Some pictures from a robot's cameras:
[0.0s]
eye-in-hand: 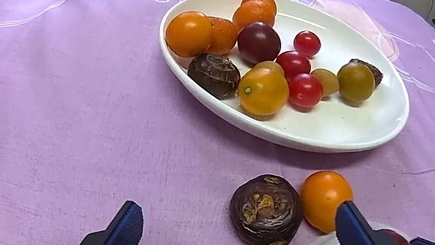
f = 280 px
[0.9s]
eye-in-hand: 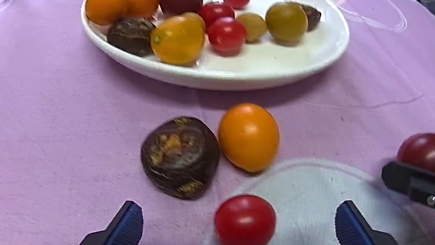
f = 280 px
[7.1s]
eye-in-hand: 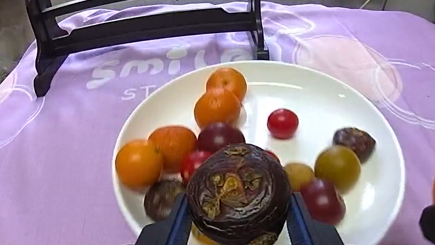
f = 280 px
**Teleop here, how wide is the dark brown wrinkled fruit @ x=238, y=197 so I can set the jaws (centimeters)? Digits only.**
4.2

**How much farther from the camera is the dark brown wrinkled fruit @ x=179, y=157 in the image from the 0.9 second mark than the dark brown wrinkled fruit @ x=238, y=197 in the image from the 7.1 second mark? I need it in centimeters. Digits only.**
3.7

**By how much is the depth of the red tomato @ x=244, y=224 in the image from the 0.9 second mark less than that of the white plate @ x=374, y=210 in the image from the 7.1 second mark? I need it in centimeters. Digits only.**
7.9

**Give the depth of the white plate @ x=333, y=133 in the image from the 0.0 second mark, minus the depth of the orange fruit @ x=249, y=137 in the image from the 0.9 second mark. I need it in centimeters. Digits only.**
7.5

